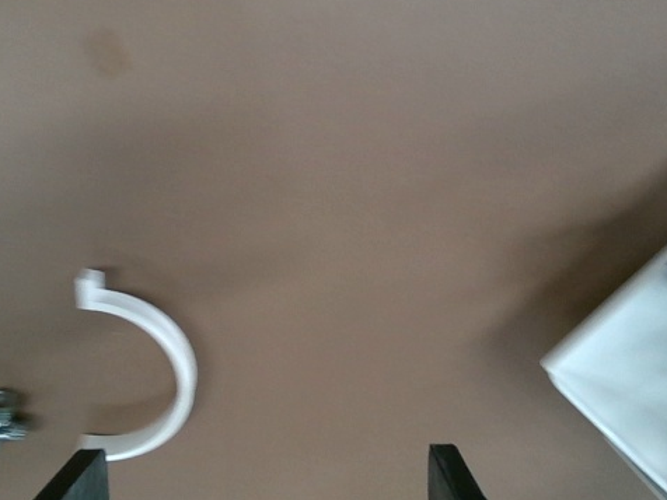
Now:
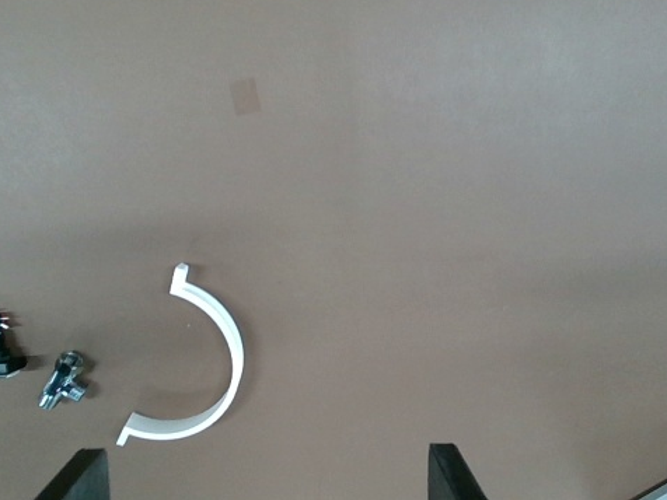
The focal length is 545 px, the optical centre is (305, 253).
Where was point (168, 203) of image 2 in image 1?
[51, 204]
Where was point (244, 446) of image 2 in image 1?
[216, 439]
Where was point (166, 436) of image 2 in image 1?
[131, 451]
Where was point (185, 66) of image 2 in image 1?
[17, 28]
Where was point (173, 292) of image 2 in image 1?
[85, 307]
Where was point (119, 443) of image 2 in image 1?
hidden
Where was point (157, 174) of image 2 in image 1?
[26, 172]
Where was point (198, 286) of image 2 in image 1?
[115, 290]
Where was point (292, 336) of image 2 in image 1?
[238, 320]
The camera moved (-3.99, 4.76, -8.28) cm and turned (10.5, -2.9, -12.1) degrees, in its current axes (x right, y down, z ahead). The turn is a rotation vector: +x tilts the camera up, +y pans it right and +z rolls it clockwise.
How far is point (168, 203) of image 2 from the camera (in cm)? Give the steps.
Match in image 1: (51, 204)
Lens distortion: small
Corrected for the turn = (51, 204) rotated by (-10.5, 2.9, 12.1) degrees = (91, 256)
Disparity in x = 91 − 168 = -77 px
Pixels from centre = 91 − 305 = -214 px
Depth = (focal length × move right − pixels from centre × move ahead) / disparity = (545 × (-3.99) − (-214) × (-8.28)) / (-77) = (-2174.55 − 1771.92) / (-77) = -3946.47 / (-77) = 51.3 cm
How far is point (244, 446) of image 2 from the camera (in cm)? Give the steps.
Match in image 1: (216, 439)
Lens distortion: small
Corrected for the turn = (216, 439) rotated by (-10.5, 2.9, 12.1) degrees = (187, 534)
Disparity in y = 534 − 446 = 88 px
Pixels from centre = 534 − 253 = 281 px
Depth = (focal length × move down − pixels from centre × move ahead) / disparity = (545 × 4.76 − 281 × (-8.28)) / 88 = (2594.2 − (-2326.68)) / 88 = 4920.88 / 88 = 55.9 cm
